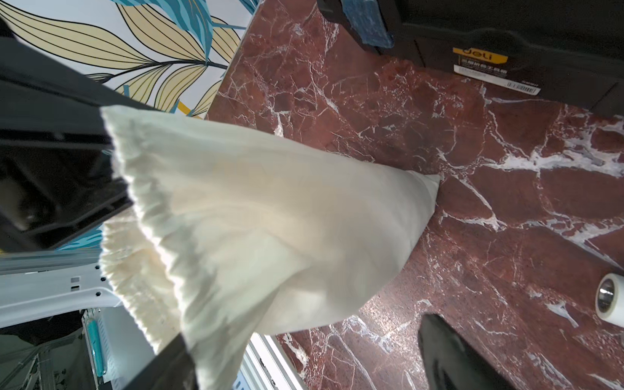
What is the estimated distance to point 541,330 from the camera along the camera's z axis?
0.848 ft

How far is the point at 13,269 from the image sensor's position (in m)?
0.317

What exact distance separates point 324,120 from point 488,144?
0.229 m

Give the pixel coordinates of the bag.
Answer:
(272,213)

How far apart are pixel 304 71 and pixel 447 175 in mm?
290

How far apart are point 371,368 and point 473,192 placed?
0.808ft

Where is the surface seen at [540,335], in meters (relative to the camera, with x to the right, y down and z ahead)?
(0.227, 0.130, 0.258)

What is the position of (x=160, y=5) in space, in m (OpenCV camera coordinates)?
(-0.293, -0.341, 0.482)

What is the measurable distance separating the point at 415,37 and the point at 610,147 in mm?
209

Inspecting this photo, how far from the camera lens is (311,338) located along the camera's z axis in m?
0.401

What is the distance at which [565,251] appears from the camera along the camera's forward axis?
0.824 ft

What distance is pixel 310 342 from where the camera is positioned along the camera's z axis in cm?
40.1

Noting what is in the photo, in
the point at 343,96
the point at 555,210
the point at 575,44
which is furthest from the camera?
the point at 343,96

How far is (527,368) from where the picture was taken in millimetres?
263

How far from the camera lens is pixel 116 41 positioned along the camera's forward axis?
0.474 meters

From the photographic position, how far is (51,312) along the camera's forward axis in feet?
1.118

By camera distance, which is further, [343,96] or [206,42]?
[206,42]

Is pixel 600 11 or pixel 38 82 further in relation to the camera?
pixel 600 11
